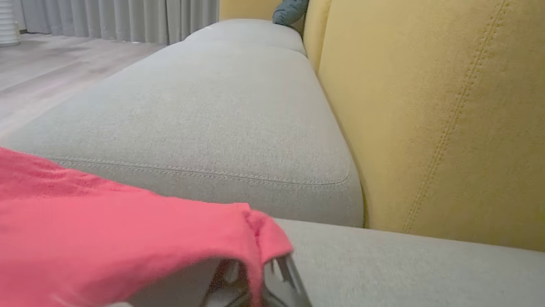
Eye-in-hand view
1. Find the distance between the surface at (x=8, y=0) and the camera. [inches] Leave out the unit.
111.3
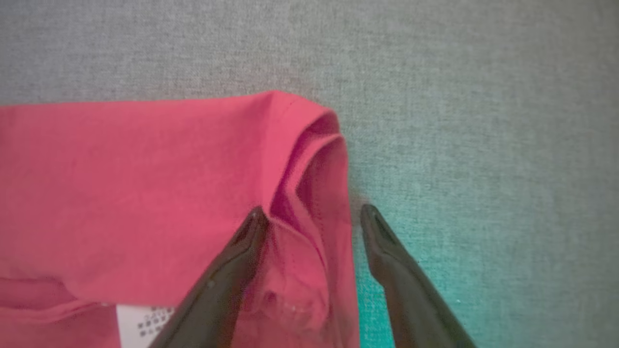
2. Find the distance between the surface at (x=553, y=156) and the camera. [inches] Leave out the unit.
4.0
